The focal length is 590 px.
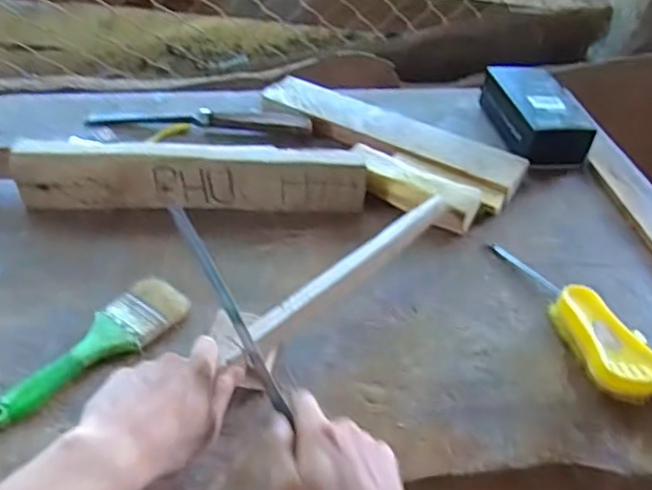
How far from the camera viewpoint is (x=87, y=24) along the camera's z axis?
2.16 m

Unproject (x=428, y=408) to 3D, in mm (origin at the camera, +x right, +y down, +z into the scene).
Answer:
(93, 147, 531)

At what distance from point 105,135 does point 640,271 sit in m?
0.71

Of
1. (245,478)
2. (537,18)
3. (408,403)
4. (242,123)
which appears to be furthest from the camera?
(537,18)

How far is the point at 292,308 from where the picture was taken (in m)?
0.54

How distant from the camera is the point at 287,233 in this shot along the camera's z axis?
69.9 cm

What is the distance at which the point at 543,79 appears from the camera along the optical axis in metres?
0.89

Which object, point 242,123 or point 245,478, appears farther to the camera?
point 242,123

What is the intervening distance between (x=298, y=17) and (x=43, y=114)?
522mm

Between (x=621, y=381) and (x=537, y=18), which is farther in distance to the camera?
(x=537, y=18)

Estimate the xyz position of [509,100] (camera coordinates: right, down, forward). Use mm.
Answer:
(264, -207, 840)

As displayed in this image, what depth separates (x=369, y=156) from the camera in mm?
741

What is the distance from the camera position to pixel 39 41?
84.22 inches

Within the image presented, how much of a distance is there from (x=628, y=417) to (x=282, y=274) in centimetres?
36.9

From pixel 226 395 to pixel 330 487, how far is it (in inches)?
5.06

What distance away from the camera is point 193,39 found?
2.24 m

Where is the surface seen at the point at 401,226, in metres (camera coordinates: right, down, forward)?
(0.080, -0.019, 0.622)

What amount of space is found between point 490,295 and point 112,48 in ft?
6.46

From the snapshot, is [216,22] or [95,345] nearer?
[95,345]

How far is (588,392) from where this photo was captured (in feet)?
1.81

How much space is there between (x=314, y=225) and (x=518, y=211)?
0.26 metres

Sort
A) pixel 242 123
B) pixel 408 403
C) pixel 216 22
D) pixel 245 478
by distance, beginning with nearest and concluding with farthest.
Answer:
pixel 245 478, pixel 408 403, pixel 242 123, pixel 216 22

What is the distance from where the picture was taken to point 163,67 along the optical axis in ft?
7.17
